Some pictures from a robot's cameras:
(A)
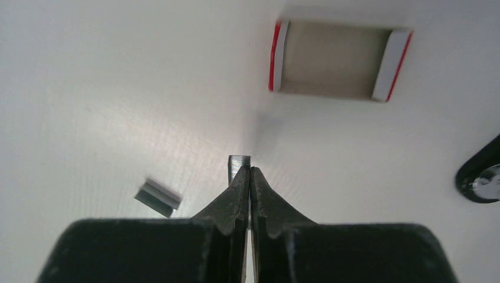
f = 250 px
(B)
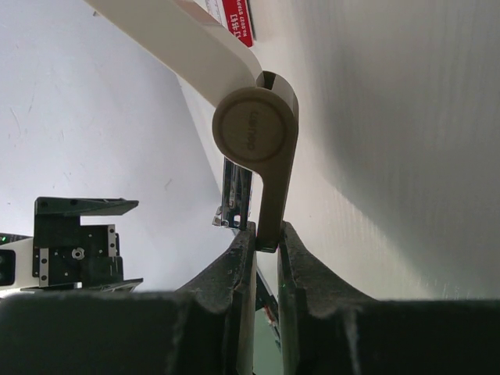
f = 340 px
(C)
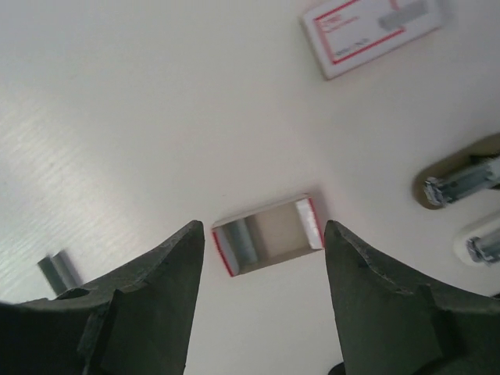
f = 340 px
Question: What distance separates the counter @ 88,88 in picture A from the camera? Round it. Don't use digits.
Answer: sixteen centimetres

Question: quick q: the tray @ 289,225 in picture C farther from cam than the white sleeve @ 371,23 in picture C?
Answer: yes

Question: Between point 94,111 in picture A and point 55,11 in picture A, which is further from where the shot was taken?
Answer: point 94,111 in picture A

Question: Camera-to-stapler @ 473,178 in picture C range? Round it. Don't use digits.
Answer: twenty centimetres

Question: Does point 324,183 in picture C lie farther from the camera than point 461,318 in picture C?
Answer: yes

